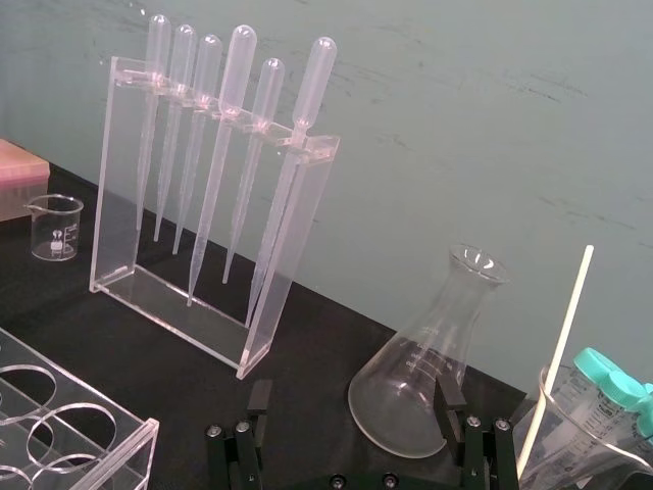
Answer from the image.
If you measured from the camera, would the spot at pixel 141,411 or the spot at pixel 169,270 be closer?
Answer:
The spot at pixel 141,411
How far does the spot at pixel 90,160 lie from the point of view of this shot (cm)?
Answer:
84.5 cm
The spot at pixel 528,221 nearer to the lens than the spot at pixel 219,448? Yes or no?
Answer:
No
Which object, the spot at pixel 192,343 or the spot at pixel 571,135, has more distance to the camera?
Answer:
The spot at pixel 571,135
